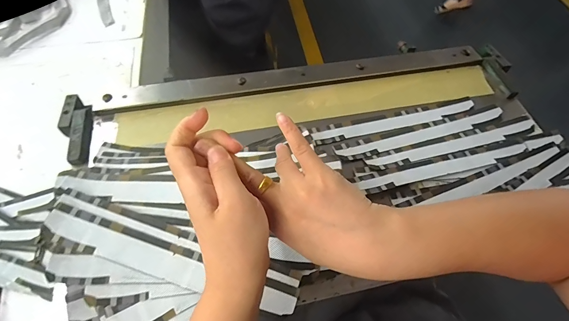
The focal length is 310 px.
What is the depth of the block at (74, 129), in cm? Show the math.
Edge pixels: (78, 96), (69, 164)
Actual size ~ 8.9 cm
Size in the image = sqrt((78 - 69)**2 + (164 - 96)**2) = 69 px
Depth = focal length * actual size / size in the image = 310 * 8.9 / 69 = 40.0 cm
